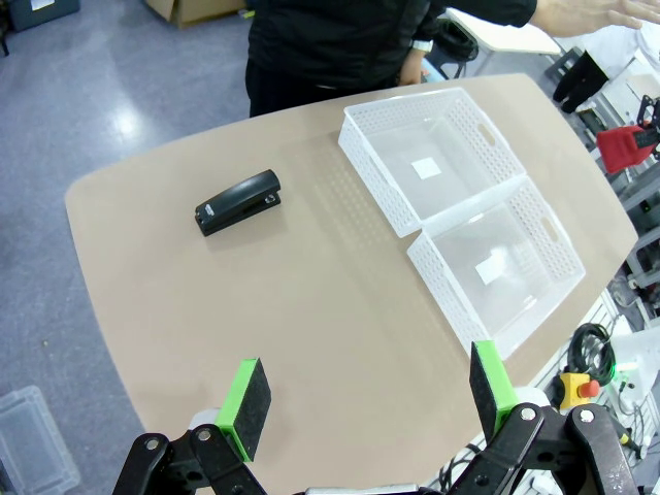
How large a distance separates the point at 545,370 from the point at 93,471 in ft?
4.627

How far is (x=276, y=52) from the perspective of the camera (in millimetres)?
665

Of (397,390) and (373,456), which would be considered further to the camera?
(397,390)

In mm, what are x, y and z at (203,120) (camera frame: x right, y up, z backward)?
(-610, 630, -1630)

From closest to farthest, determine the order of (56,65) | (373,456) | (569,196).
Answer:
(373,456) < (569,196) < (56,65)

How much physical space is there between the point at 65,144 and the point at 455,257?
1713mm

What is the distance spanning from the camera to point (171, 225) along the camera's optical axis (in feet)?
1.539

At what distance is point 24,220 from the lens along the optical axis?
1.190m

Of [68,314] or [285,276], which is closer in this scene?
[285,276]

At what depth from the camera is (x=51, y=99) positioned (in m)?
1.428

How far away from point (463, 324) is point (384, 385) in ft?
0.462

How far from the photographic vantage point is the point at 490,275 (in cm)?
58.9

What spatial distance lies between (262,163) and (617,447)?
54.4 centimetres

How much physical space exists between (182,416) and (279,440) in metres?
0.120

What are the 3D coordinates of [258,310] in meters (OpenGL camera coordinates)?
(-0.093, -0.073, -0.461)

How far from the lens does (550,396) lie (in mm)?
695

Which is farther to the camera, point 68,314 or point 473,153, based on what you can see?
point 68,314

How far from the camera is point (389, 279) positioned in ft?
1.746

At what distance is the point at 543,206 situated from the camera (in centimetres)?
60.2

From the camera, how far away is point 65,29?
5.342ft

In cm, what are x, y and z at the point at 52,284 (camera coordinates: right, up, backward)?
(-107.5, -11.9, -114.9)

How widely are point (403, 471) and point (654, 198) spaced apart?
267.2cm

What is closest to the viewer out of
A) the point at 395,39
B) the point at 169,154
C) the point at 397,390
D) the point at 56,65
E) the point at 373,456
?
the point at 373,456
